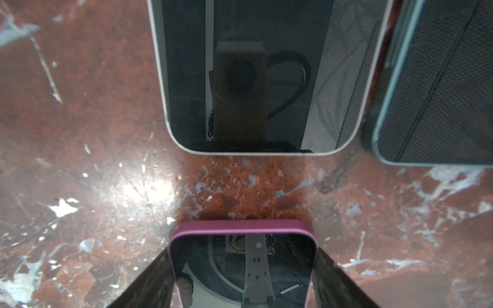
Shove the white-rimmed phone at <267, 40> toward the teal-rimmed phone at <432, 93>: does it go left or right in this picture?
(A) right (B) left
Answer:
(A) right
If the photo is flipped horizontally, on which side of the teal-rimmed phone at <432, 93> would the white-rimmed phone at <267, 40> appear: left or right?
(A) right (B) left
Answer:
(A) right
